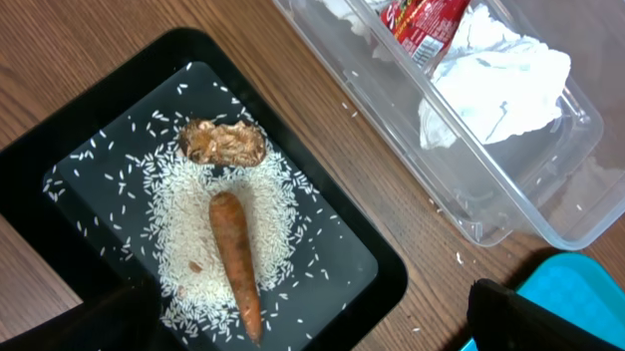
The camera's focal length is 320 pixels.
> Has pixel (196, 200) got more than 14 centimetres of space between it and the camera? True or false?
true
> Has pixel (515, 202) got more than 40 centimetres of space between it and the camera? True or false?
false
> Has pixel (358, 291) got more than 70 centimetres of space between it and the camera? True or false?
false
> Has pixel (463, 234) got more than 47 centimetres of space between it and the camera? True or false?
false
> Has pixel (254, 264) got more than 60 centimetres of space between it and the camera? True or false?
false
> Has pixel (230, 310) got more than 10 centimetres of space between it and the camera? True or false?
true
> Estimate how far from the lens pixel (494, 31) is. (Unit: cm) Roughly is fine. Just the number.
30
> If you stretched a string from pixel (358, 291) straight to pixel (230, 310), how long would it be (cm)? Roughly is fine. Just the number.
11
